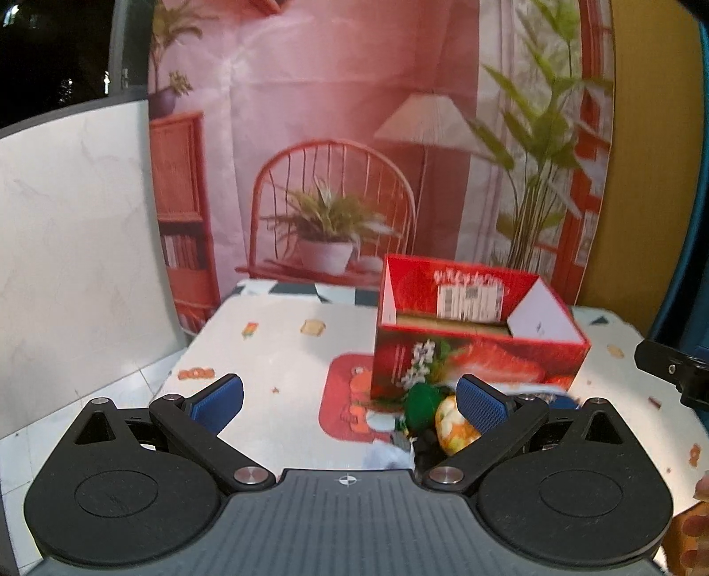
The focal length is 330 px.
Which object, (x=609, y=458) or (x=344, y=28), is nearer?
(x=609, y=458)

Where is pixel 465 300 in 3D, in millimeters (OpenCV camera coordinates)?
(227, 3, 607)

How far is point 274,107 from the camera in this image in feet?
2.278

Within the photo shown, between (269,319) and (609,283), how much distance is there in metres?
0.930

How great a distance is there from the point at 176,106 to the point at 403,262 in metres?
0.740

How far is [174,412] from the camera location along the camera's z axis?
0.083 metres

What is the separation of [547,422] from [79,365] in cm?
138.0

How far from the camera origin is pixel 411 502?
0.052m

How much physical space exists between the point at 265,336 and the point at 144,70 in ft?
3.975

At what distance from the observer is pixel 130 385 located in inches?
42.70

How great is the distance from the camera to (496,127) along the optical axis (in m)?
0.645

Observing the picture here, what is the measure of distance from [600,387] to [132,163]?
1.424 m

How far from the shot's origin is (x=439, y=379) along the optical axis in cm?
41.8

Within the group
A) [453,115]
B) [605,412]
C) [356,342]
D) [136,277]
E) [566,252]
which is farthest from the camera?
[136,277]

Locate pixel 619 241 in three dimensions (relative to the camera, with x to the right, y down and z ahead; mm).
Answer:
(762, -162, 679)

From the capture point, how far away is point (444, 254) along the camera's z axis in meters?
0.832

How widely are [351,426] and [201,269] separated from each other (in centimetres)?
74.0

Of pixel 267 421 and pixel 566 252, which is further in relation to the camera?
pixel 566 252

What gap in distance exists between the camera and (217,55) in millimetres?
630

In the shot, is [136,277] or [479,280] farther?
[136,277]

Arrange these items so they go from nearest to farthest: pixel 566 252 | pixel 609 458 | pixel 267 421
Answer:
1. pixel 609 458
2. pixel 267 421
3. pixel 566 252

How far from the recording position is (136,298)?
106.6 centimetres

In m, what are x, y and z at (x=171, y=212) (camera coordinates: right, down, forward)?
(-0.524, -0.258, 0.867)
